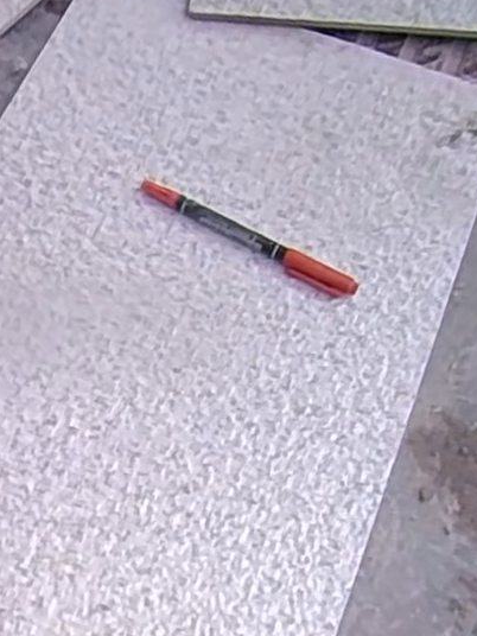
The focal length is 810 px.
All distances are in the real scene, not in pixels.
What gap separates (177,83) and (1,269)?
0.186m

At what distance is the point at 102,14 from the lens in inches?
23.77

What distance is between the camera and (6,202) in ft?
1.669

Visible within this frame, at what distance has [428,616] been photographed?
2.033ft

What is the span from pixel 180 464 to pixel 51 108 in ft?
0.870

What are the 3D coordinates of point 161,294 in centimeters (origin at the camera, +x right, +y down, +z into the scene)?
(-4.6, -1.4, 48.5)

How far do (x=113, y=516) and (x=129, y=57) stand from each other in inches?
12.98

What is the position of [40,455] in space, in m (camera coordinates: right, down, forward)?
(-0.109, 0.075, 0.435)

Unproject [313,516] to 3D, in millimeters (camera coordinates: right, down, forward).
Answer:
(40, 106, 430)

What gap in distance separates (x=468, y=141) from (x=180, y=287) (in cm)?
21.7

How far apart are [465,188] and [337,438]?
0.189 meters

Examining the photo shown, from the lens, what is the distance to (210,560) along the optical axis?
0.416m

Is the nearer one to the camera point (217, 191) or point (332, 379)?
point (332, 379)

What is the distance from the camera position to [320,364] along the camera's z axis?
47.1cm

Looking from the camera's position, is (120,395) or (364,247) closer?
(120,395)

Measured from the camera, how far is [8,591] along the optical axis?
40.1 centimetres

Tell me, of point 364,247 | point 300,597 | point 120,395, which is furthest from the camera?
point 364,247

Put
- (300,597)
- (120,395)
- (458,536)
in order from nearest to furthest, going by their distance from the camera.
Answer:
(300,597)
(120,395)
(458,536)

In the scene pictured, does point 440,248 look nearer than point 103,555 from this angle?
No

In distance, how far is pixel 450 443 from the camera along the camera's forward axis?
26.90 inches

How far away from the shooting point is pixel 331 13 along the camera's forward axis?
0.597 metres

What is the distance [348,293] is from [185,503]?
159 millimetres

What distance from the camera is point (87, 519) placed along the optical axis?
0.421m
